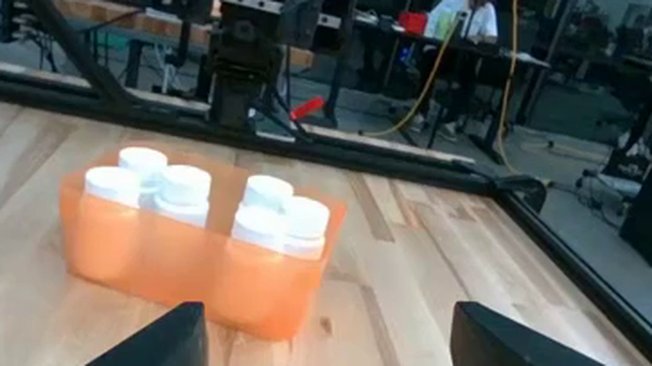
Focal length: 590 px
* **end effector lateral offset to the white cap at pixel (108, 182):** 12.7 centimeters left.
* **end effector lateral offset to the orange basket at pixel (173, 262):** 8.4 centimeters left.
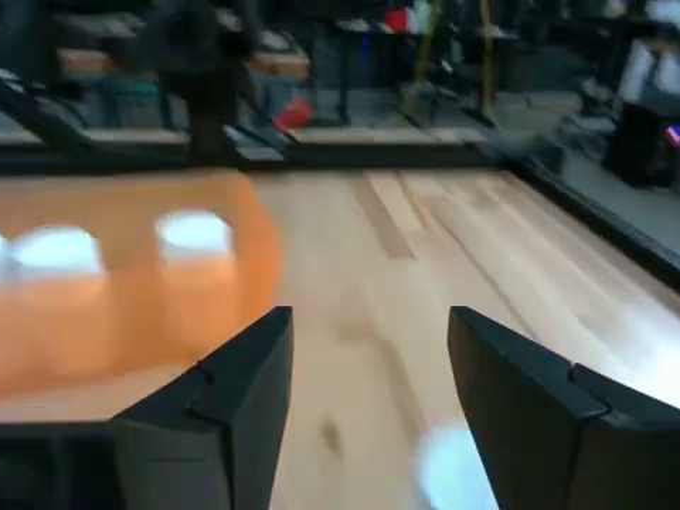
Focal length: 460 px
* **end effector lateral offset to the bottle at pixel (200, 274):** 8.1 centimeters left.
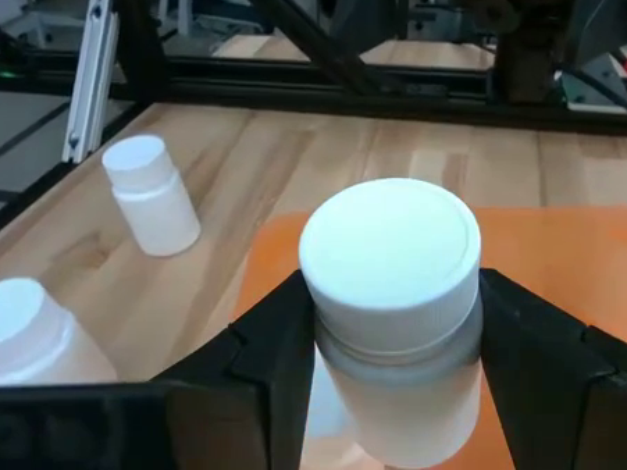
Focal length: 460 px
* **end effector lateral offset to the white cap at pixel (389, 242):** 0.4 centimeters left.
